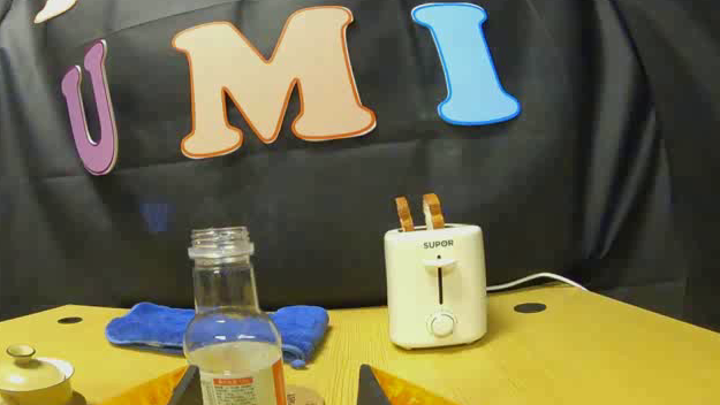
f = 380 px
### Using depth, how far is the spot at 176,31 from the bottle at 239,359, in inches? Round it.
About 33 inches

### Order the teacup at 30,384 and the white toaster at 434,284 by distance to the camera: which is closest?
The teacup

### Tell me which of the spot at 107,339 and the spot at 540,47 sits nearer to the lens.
The spot at 107,339

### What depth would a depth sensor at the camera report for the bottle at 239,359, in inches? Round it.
About 7 inches

